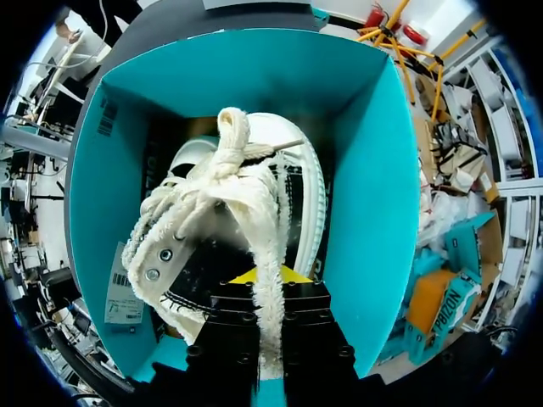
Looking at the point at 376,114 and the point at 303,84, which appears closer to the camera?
the point at 376,114

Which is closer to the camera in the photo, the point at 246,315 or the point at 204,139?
the point at 246,315

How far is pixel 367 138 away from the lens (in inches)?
5.56

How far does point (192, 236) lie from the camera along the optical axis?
10.4 centimetres

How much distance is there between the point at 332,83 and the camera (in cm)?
14.8

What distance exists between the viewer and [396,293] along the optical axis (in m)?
0.089

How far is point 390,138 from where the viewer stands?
110 mm

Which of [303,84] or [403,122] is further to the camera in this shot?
[303,84]

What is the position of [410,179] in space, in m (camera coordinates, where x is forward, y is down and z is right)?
(0.092, -0.015, 0.091)

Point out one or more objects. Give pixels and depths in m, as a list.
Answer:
- shoe (288, 170): 0.122 m

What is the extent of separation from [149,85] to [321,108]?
211 mm

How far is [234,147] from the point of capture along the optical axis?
109 millimetres

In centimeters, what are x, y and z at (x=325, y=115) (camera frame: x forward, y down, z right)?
(21.8, -11.7, 7.2)

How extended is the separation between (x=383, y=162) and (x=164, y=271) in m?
0.179

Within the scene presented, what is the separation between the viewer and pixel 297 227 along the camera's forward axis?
120 millimetres

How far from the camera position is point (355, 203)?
0.160 metres

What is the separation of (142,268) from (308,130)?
0.775 feet

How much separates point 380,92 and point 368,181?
0.269ft
